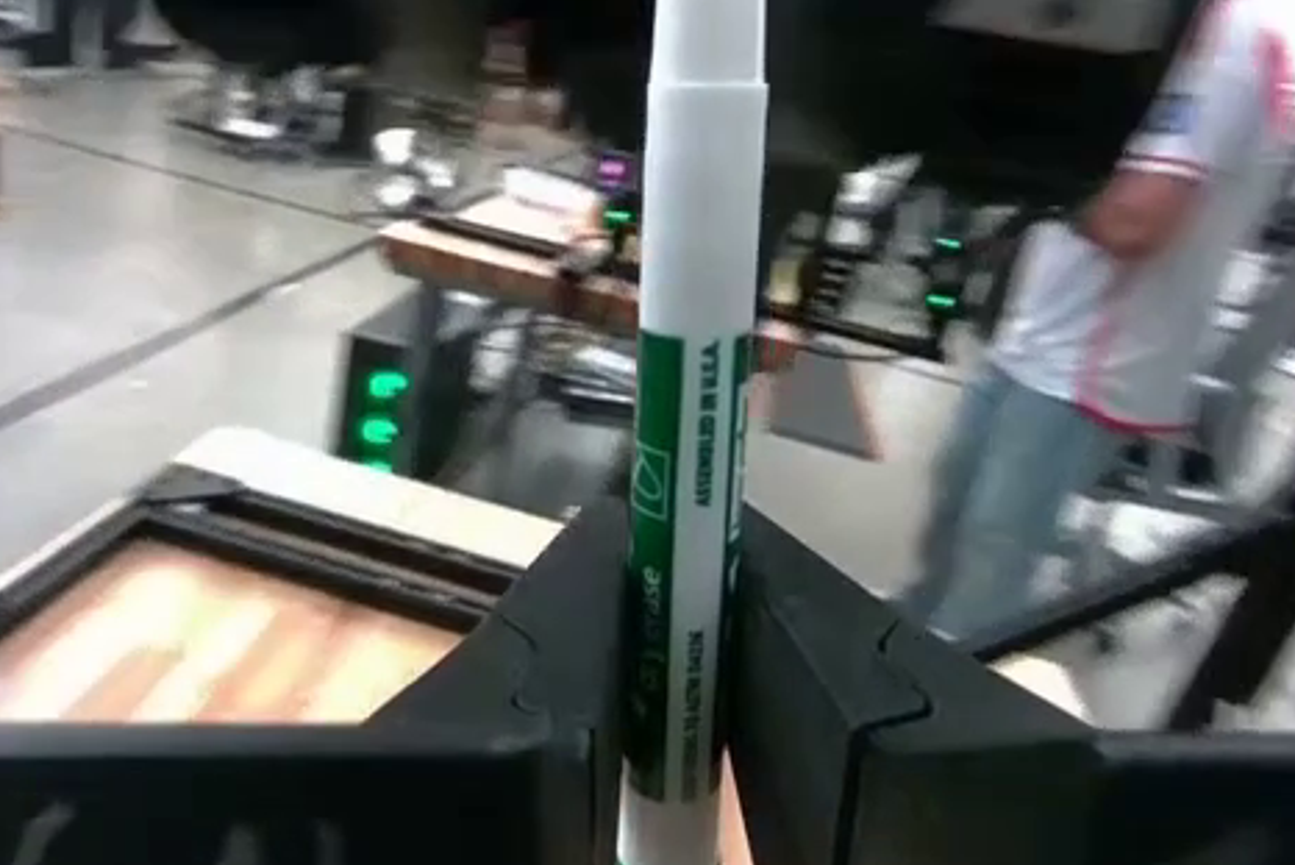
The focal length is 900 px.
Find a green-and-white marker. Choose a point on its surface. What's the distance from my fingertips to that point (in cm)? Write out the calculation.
Where the fingertips would meet: at (681, 549), depth ≈ 11.0 cm
Green-and-white marker: at (687, 360), depth ≈ 8.0 cm
Ahead = object depth - fingertip depth = 8.0 - 11.0 = -3.0 cm
Right of the fingertips ≈ -0.2 cm
Down from the fingertips ≈ -2.2 cm
Straight-line distance = √(ahead² + right² + down²) = √((-3.0)² + (-0.2)² + (-2.2)²) = 3.7 cm
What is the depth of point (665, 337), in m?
0.080
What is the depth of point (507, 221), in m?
2.319
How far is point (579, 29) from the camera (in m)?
0.163
